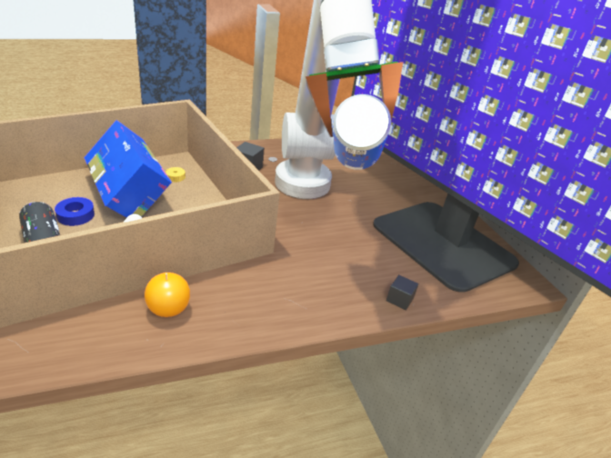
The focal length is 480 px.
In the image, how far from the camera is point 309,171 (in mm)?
944

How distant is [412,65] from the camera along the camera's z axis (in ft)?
2.738

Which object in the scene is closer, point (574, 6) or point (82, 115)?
point (574, 6)

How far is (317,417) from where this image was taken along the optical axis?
1539 millimetres

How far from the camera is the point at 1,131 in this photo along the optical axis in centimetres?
82.5

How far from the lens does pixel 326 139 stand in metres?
0.900

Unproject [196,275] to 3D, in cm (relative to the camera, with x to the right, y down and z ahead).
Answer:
(-17.1, 7.4, 73.6)

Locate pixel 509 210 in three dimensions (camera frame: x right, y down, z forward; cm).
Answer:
(30.9, -2.8, 75.3)

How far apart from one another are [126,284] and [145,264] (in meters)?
0.041

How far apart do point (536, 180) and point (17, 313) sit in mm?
740

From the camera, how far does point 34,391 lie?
21.26 inches

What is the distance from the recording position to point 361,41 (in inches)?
23.86

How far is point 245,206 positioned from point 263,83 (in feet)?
5.609

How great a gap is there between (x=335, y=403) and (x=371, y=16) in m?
1.296

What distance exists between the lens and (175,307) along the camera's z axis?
2.078ft

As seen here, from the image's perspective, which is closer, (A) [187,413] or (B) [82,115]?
(B) [82,115]
